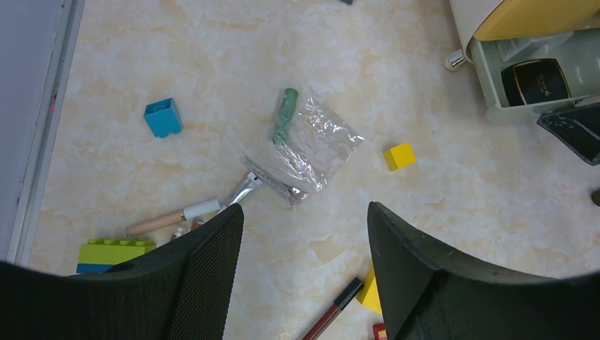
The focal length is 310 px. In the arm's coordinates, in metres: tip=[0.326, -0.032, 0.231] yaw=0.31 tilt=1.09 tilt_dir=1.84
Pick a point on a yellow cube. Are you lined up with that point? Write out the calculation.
Yellow cube: pixel (398, 156)
Where the gripper would land, going straight down: (289, 227)
Offset right in the picture ≈ 0.126 m
Offset up in the picture ≈ 0.081 m
Picture right, in the arm's axes = (cos(yaw), sin(yaw)) = (cos(0.31), sin(0.31)) = (0.952, 0.305)
Picture up, in the arm's axes = (-sin(yaw), cos(yaw)) = (-0.305, 0.952)
Move = offset right × picture right + offset up × picture up = 0.126 × (0.952, 0.305) + 0.081 × (-0.305, 0.952) = (0.095, 0.116) m
Goal = tip + move = (0.326, -0.032) + (0.095, 0.116) = (0.421, 0.084) m
Distance to move = √(0.095² + 0.116²) = 0.150 m
Lined up (within 0.02 m)? 0.150 ≥ 0.02, so no
